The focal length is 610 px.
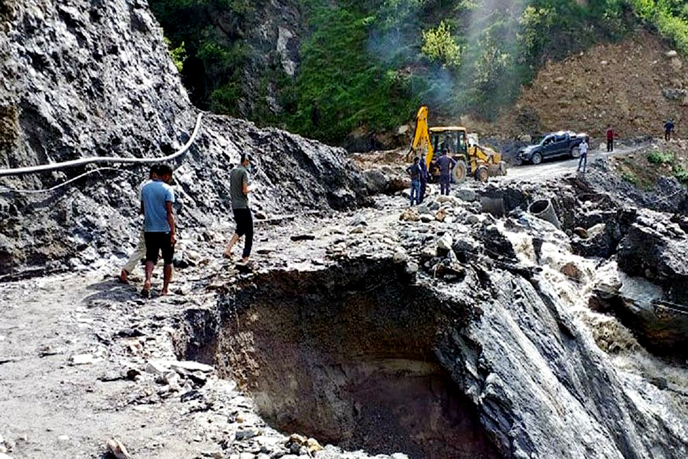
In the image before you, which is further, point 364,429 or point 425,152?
point 425,152

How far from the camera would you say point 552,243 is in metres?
15.6

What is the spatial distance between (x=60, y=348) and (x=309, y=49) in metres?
29.6

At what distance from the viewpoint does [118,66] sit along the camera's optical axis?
10.8m

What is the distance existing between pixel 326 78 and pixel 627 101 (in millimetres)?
14812

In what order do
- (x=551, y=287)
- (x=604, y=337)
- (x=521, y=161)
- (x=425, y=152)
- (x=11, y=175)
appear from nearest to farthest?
(x=11, y=175), (x=551, y=287), (x=604, y=337), (x=425, y=152), (x=521, y=161)

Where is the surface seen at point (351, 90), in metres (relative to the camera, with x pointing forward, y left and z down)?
(30.77, -0.36, -6.95)

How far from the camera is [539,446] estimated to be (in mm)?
7547

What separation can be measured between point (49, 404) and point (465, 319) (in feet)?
17.4

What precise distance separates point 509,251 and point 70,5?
28.2 feet

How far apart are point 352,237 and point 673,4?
109 feet

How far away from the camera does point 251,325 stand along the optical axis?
7875 mm

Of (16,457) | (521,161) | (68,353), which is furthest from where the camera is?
(521,161)

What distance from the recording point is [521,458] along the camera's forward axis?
24.1 ft

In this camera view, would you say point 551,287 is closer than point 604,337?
Yes

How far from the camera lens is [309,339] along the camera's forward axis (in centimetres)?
845

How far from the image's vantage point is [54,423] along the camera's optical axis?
432 centimetres

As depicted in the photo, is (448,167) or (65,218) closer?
(65,218)

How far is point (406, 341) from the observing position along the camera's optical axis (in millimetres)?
8562

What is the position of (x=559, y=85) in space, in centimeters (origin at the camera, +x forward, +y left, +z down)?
(3011, -1057, -705)

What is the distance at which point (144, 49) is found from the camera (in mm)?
11977

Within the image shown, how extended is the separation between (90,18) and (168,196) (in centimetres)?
525

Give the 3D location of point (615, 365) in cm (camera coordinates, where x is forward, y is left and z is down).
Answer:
(1259, -557, 280)
